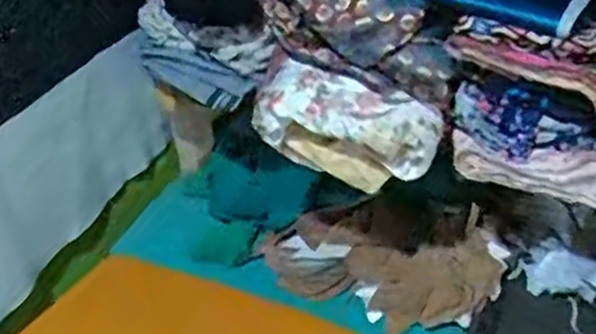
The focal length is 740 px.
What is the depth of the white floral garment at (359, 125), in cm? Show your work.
Edges: (258, 89), (431, 163)
Actual size ≈ 21.0 cm
Size in the image = √((431 - 258)² + (163 - 89)²) = 188 px
Depth = focal length · actual size / size in the image = 740 · 21.0 / 188 = 82.7 cm
